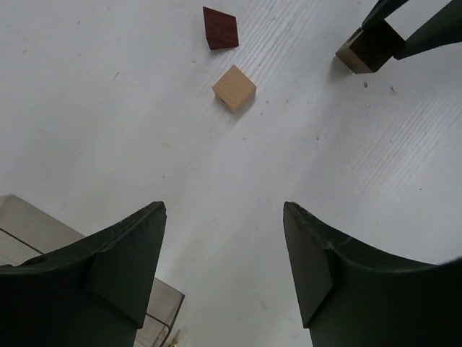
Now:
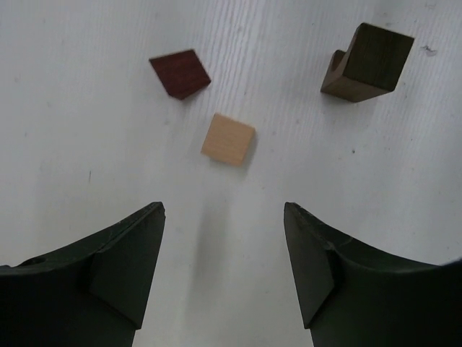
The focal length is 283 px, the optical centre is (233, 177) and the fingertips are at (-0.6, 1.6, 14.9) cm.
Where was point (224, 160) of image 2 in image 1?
[226, 101]
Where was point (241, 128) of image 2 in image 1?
[247, 83]
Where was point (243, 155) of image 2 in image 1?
[240, 103]
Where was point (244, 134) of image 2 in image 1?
[248, 87]
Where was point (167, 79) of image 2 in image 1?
[210, 27]
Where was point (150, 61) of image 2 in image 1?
[203, 8]
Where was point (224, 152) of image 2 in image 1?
[228, 95]
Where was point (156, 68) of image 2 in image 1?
[205, 15]
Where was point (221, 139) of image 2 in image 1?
[230, 84]
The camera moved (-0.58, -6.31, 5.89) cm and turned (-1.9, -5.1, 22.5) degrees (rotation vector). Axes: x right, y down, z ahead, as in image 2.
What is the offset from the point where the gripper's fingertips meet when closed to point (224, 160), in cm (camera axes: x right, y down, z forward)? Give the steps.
Same point in image 1: (226, 101)
Lens distortion: small
Without the rotation = (226, 101) rotated by (1.9, 5.1, -22.5) degrees = (220, 95)
Shift in y = 95 - 160 = -65 px
Pixels from centre = 95 - 177 = -82 px
Depth = (focal length * move down - pixels from centre * move ahead) / shift = (283 * (-6.31) - (-82) * 5.89) / (-65) = (-1785.73 - (-482.98)) / (-65) = -1302.75 / (-65) = 20.0 cm
Right of the camera = (x - centre x) * depth / focal length = (224 - 233) * 20.0 / 283 = -0.6 cm
Down from the camera = (y - centre y) * depth / focal length = (160 - 177) * 20.0 / 283 = -1.2 cm
From the fingertips = (right, down, depth) - fingertips = (-0.6, -1.2, 20.0) - (-0.6, 1.6, 14.9) = (0.0, -2.8, 5.1) cm
Is that point where the fingertips would close? no
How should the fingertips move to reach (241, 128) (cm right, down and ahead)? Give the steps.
Same point in image 1: (247, 83)
Lens distortion: small
Without the rotation = (247, 83) rotated by (1.9, 5.1, -22.5) degrees = (233, 69)
Shift in y = 69 - 128 = -59 px
Pixels from centre = 69 - 177 = -108 px
Depth = (focal length * move down - pixels from centre * move ahead) / shift = (283 * (-6.31) - (-108) * 5.89) / (-59) = (-1785.73 - (-636.12)) / (-59) = -1149.61 / (-59) = 19.5 cm
Right of the camera = (x - centre x) * depth / focal length = (241 - 233) * 19.5 / 283 = 0.6 cm
Down from the camera = (y - centre y) * depth / focal length = (128 - 177) * 19.5 / 283 = -3.4 cm
From the fingertips = (right, down, depth) - fingertips = (0.6, -3.4, 19.5) - (-0.6, 1.6, 14.9) = (1.2, -5.0, 4.6) cm
Is that point where the fingertips would close? no
